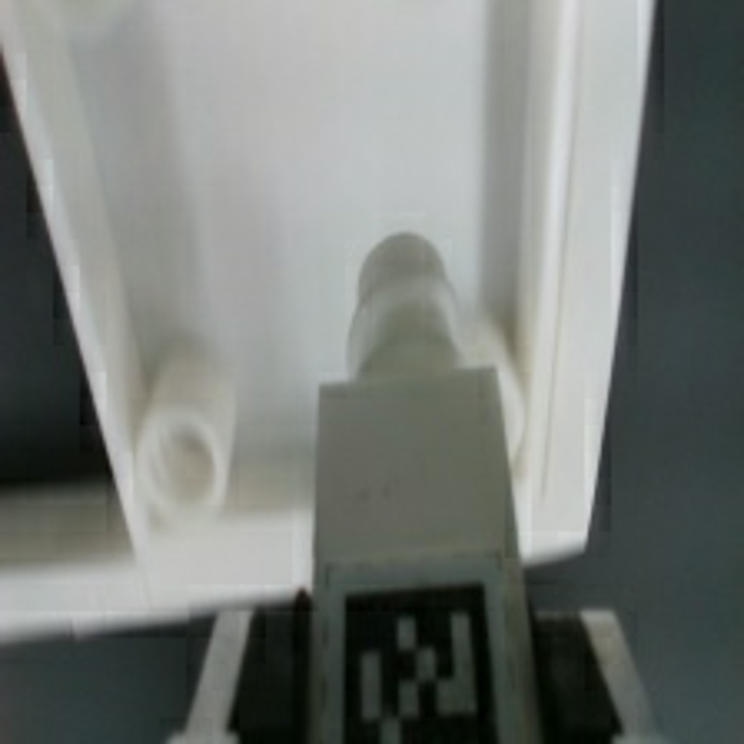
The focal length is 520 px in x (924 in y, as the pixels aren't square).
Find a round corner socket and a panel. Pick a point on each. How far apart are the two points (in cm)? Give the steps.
Round corner socket: pixel (181, 466), depth ≈ 21.0 cm
Panel: pixel (200, 200), depth ≈ 19.5 cm
Gap in the image plane ≈ 5.8 cm
Depth gap = 21.0 - 19.5 = 1.5 cm
Straight-line distance = sqrt(gap in the image plane^2 + depth gap^2) = sqrt(5.8^2 + 1.5^2) = 6.0 cm
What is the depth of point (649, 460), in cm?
25.2
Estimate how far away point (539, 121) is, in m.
0.18
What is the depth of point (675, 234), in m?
0.21
